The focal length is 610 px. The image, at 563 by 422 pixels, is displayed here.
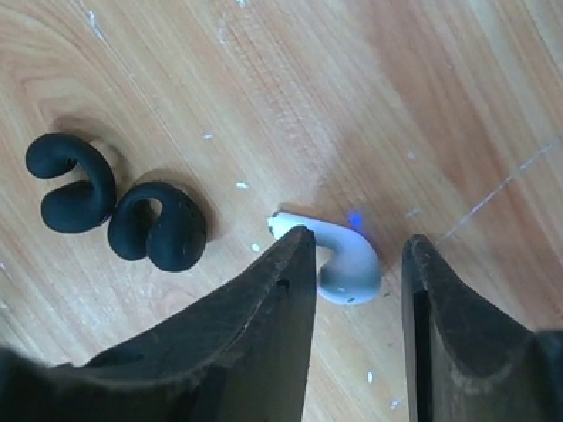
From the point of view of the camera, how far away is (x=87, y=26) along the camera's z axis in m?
0.15

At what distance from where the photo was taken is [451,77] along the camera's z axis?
0.415 feet

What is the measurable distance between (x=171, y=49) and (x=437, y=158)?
0.224 feet

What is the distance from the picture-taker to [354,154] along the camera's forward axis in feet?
0.47

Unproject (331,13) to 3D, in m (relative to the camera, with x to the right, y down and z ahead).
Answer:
(0.011, -0.043, 0.130)

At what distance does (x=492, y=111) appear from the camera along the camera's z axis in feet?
0.41

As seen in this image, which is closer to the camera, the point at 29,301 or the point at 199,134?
the point at 199,134

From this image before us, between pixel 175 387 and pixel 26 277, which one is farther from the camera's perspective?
pixel 26 277

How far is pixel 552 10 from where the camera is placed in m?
0.11

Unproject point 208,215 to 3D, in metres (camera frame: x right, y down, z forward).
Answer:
(-0.019, 0.001, 0.168)

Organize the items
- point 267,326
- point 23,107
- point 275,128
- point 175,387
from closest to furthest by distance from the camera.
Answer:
point 175,387, point 267,326, point 275,128, point 23,107

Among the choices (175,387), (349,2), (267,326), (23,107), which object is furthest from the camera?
(23,107)

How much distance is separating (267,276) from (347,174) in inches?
1.67

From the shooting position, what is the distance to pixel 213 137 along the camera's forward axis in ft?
0.51

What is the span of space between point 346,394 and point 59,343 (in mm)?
96

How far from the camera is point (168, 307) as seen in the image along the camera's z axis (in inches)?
7.42

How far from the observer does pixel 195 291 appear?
0.18m

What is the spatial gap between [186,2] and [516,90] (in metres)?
0.08

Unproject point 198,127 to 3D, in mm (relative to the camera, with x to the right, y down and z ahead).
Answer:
(-20, -21, 157)

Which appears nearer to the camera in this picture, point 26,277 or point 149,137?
point 149,137

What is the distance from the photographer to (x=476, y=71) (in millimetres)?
124

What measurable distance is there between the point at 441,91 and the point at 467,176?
0.069 ft
